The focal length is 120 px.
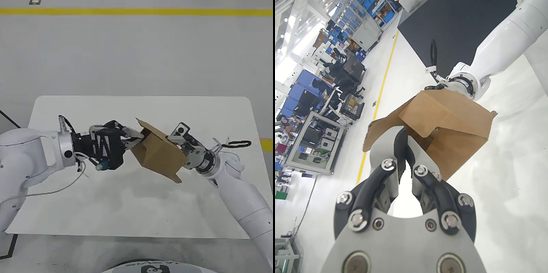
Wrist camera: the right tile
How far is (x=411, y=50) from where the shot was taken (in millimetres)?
2598

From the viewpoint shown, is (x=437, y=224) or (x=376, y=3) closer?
(x=437, y=224)

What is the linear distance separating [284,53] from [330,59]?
14.481 feet

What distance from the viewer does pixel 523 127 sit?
38.0cm

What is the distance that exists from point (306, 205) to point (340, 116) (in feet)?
8.553

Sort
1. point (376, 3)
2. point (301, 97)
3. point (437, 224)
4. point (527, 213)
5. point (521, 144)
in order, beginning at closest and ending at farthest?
point (437, 224), point (527, 213), point (521, 144), point (301, 97), point (376, 3)

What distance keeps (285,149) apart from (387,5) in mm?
6763

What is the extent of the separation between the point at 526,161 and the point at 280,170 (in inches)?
330.71

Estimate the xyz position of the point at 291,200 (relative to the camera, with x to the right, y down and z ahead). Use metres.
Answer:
(-4.617, 2.457, 4.139)

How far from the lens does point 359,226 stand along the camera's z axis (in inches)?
2.38

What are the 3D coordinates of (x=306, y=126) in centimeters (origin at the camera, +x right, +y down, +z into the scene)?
(-222.5, -21.2, 240.7)

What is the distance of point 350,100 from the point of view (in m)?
2.861

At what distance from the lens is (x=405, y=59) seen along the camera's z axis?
102.49 inches

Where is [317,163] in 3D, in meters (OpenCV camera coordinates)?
(-2.032, 0.576, 2.473)

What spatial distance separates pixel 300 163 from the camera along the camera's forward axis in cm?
222.8

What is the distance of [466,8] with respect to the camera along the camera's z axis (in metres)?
0.747

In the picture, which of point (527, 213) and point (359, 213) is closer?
point (359, 213)

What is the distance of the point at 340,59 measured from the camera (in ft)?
13.369

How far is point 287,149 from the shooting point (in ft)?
7.412

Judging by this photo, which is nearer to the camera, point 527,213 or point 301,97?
point 527,213

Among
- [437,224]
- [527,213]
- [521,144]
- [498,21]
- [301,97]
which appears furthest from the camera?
[301,97]

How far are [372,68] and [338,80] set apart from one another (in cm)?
112.9

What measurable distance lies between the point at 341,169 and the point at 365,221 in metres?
2.838
